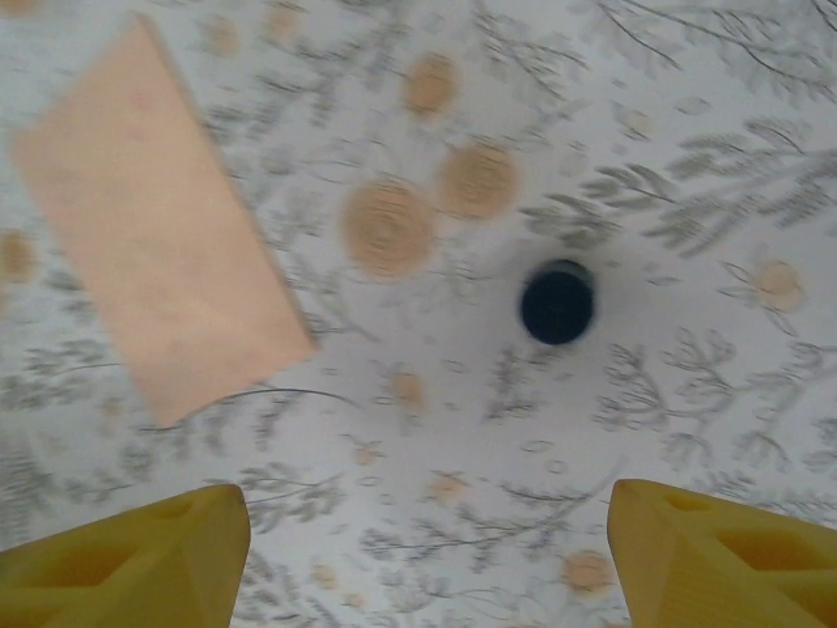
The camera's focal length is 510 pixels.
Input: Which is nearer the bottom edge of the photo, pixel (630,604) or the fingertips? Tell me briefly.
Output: Pixel (630,604) is closer to the bottom edge than the fingertips.
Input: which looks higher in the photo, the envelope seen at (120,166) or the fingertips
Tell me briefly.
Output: The envelope seen at (120,166) is higher in the photo.
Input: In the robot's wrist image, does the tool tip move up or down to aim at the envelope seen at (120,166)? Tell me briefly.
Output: Up, in the camera frame.
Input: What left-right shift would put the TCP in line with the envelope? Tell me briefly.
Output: About 14.1 cm left, I think.
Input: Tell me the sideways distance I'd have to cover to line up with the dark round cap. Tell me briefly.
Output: Approximately 4.3 cm right.
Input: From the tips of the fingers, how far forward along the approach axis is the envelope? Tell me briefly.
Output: 17.5 cm or so.
